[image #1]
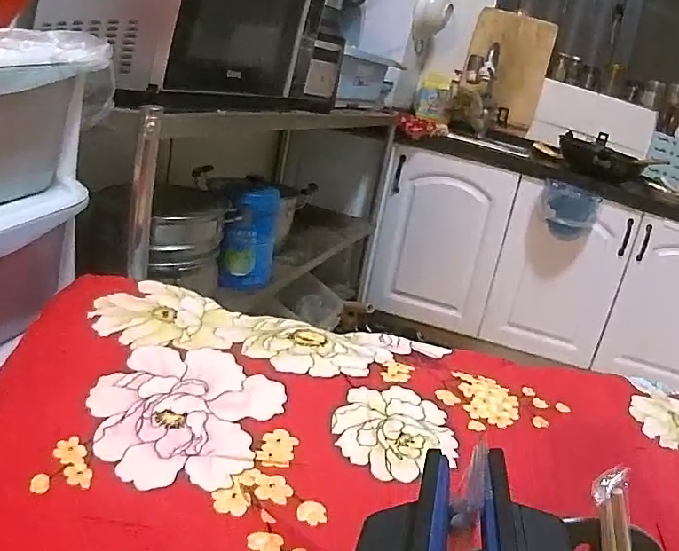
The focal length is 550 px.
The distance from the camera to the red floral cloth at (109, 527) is 0.31 meters.
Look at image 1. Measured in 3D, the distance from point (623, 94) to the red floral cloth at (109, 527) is 2.29 meters.
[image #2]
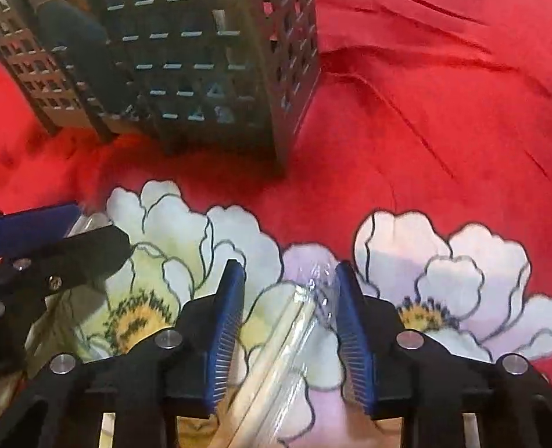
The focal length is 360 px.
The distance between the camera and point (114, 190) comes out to 0.16 meters.
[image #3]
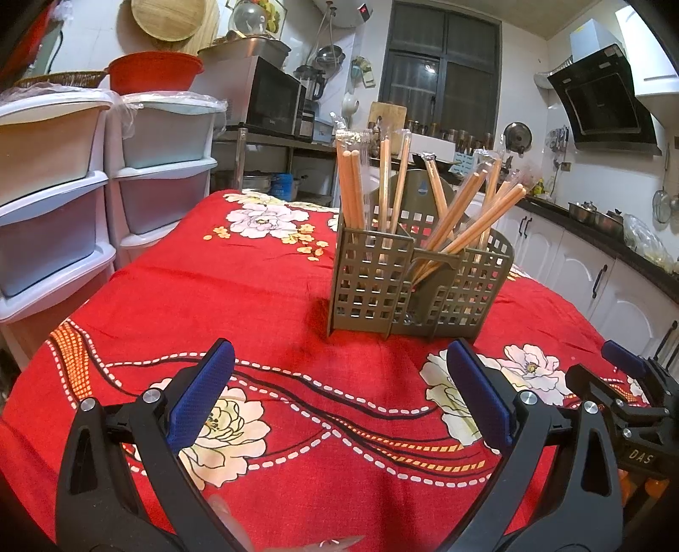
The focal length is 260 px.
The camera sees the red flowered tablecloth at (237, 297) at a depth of 0.27 meters.
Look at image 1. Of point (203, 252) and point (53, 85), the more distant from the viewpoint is point (203, 252).
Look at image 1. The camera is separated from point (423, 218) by 1.76 meters.
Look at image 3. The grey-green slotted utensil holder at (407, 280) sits 0.24 meters from the camera.
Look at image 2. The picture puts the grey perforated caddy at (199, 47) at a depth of 0.11 meters.
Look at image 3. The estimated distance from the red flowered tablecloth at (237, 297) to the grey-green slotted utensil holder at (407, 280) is 0.18 meters.
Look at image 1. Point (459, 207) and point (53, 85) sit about 1.38 meters from each other.
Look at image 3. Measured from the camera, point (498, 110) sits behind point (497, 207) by 1.57 meters.
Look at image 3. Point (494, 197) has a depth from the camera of 0.17 meters.
